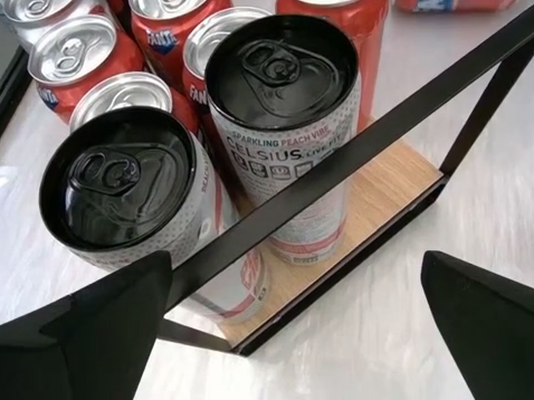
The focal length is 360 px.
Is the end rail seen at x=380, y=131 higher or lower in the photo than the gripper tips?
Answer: higher
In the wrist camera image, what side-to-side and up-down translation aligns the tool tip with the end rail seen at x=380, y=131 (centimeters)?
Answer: 3.4 cm right, 3.5 cm up
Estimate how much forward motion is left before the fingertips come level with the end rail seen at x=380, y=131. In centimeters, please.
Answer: 3.7 cm
